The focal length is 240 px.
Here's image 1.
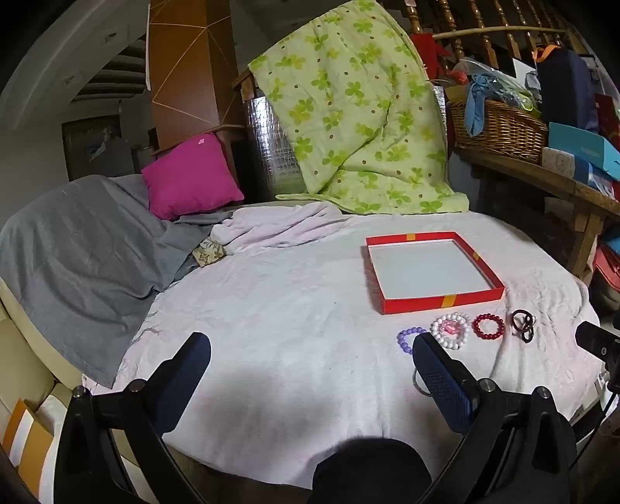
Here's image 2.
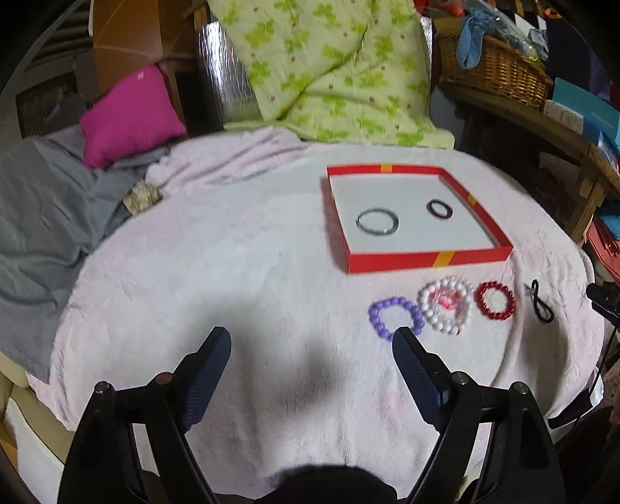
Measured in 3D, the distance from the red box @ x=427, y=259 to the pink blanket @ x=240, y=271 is 0.240 meters.
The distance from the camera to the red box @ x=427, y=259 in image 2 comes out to 0.269 meters.
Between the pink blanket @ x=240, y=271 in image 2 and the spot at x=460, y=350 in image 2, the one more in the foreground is the spot at x=460, y=350 in image 2.
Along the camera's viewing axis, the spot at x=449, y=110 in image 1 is 0.801 meters out.
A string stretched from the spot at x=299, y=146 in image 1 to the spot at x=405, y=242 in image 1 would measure 0.733 meters.
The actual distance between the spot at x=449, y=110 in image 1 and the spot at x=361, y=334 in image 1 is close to 1.111 meters.
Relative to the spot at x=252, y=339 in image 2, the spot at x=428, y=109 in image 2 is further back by 0.553 meters.
